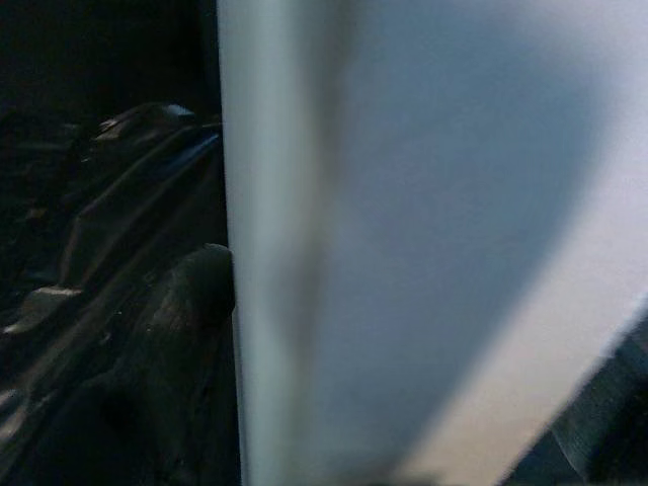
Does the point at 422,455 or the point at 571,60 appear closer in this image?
the point at 571,60

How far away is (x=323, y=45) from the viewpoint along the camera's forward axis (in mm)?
44

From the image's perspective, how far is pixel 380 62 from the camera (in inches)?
1.65

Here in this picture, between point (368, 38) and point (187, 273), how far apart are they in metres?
0.05

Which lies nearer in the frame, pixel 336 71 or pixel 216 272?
pixel 336 71

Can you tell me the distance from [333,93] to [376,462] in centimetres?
5.3

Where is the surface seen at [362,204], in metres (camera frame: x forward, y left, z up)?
(0.050, -0.004, 0.005)

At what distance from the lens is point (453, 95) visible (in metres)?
0.04

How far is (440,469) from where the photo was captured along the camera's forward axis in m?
0.06

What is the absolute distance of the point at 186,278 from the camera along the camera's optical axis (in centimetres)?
6.8

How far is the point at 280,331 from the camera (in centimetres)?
6.1

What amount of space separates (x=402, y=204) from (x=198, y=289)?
4.2cm

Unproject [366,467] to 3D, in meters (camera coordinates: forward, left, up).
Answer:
(0.063, -0.006, -0.035)

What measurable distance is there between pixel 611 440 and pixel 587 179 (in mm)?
38

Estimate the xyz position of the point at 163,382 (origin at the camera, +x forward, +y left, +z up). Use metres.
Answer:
(0.063, 0.026, -0.022)

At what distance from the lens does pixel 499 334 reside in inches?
2.08

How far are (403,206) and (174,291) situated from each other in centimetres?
4.0

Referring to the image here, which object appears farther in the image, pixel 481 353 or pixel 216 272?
pixel 216 272

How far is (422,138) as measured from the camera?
44mm

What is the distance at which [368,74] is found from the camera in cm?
4.3

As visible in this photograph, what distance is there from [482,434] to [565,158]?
1.58 inches
